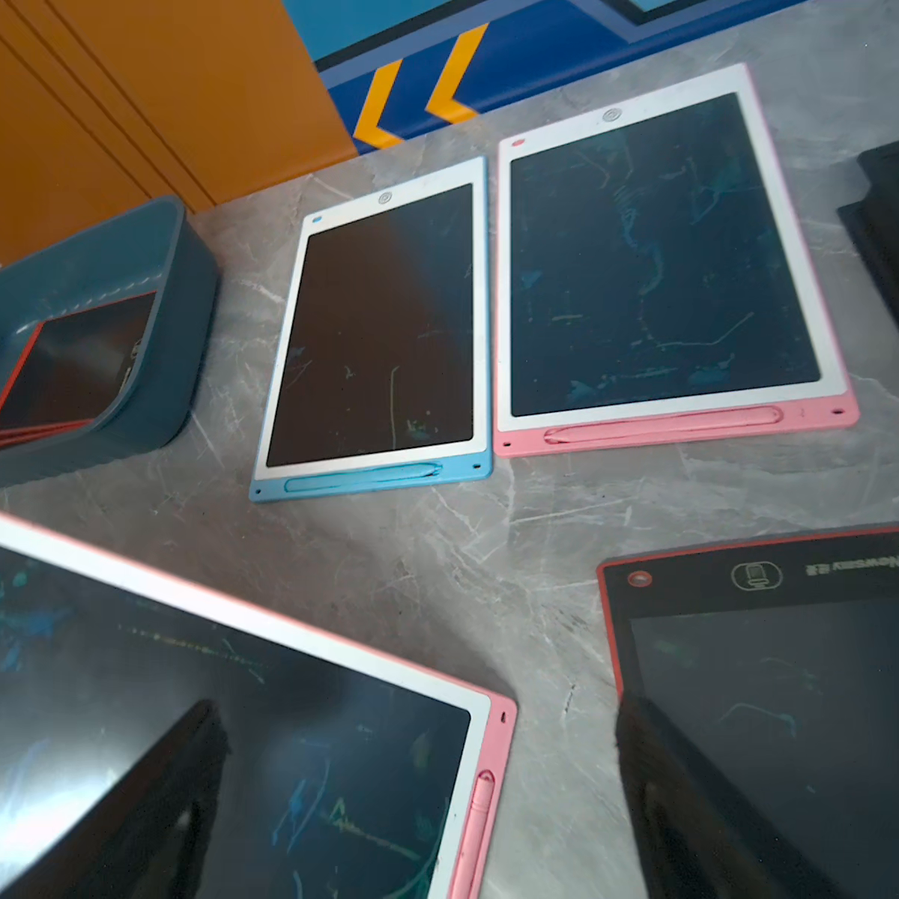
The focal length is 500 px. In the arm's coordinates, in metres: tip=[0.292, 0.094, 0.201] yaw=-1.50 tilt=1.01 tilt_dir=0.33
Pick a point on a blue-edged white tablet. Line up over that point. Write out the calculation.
Blue-edged white tablet: pixel (379, 398)
Spot straight below the gripper: (568, 732)
Offset right in the picture: about -0.114 m
Offset up in the picture: about 0.207 m
Picture right, in the arm's axes = (cos(yaw), sin(yaw)) = (cos(-1.50), sin(-1.50)) = (0.071, -0.997)
Picture up, in the arm's axes = (-sin(yaw), cos(yaw)) = (0.997, 0.071)
Move = offset right * picture right + offset up * picture up = -0.114 * (0.071, -0.997) + 0.207 * (0.997, 0.071) = (0.198, 0.128) m
Target = tip + move = (0.292, 0.094) + (0.198, 0.128) = (0.490, 0.222) m
Length of the move = sqrt(0.198^2 + 0.128^2) = 0.236 m
Already lined up (within 0.02 m)? 0.236 >= 0.02, so no
